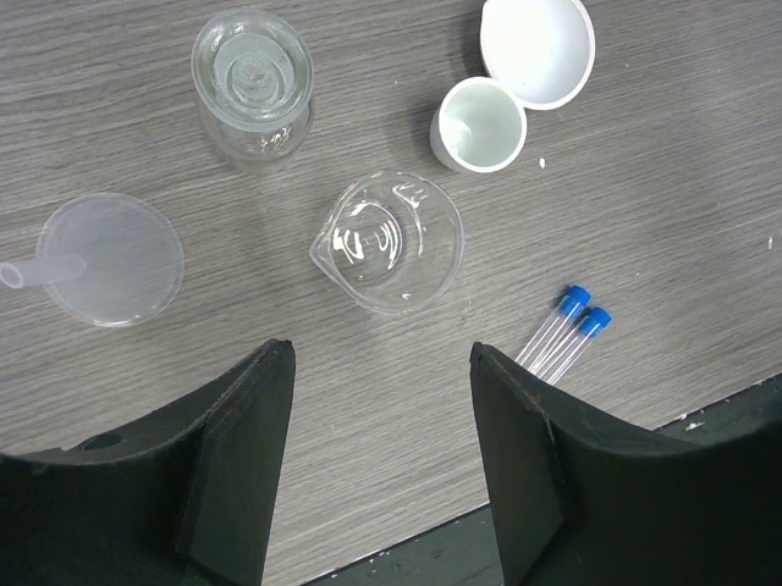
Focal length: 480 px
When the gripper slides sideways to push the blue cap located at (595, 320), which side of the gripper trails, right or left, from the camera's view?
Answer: left
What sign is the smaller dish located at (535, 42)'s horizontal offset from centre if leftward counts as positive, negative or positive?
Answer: negative
